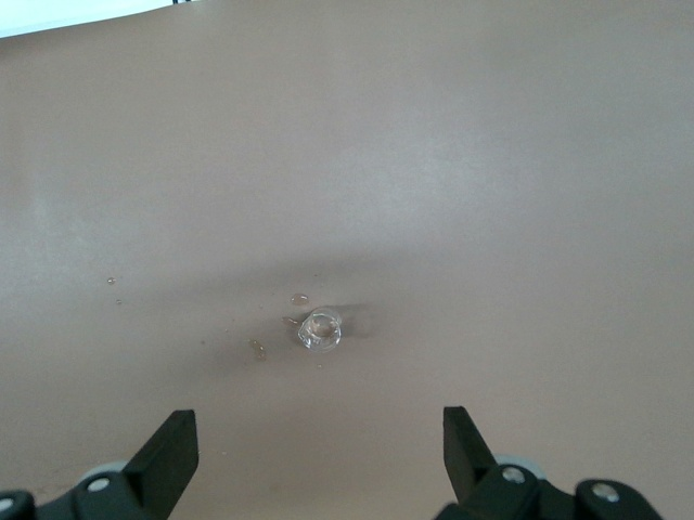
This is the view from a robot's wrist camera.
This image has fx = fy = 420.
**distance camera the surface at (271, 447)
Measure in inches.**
I'd say 23.6 inches.

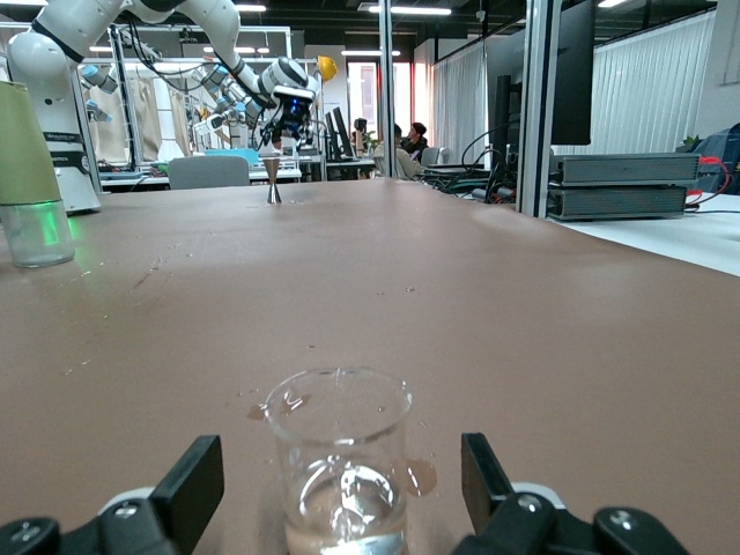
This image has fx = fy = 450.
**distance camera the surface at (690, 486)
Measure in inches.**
I'd say 7.4 inches.

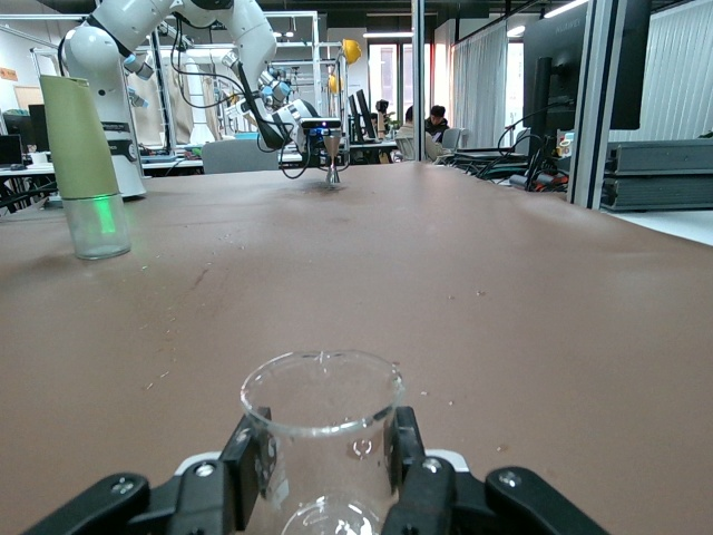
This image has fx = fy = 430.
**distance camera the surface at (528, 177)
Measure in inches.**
I'd say 40.2 inches.

